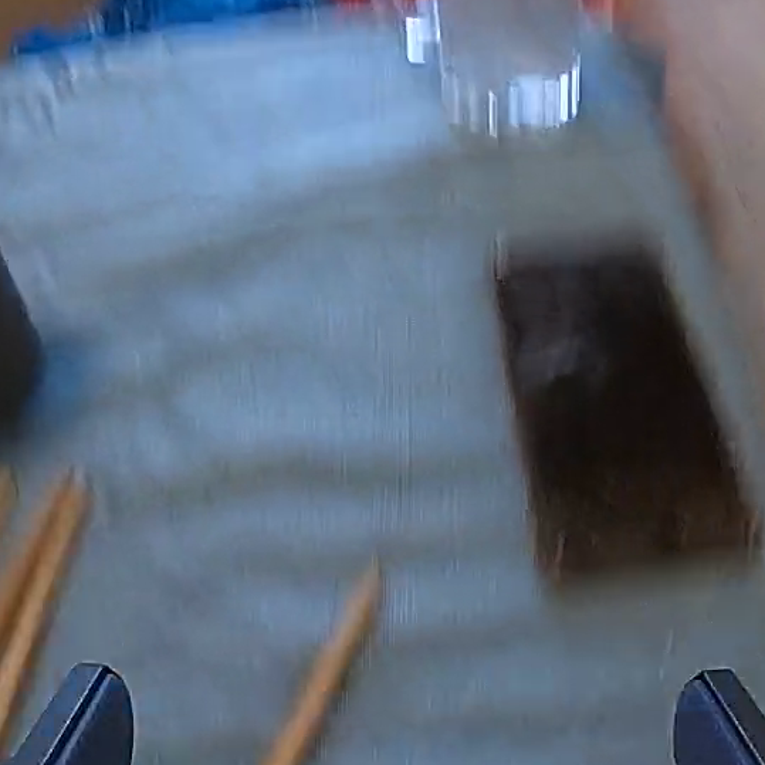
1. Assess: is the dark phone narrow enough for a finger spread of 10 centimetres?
yes
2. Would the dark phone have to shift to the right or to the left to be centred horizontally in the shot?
left
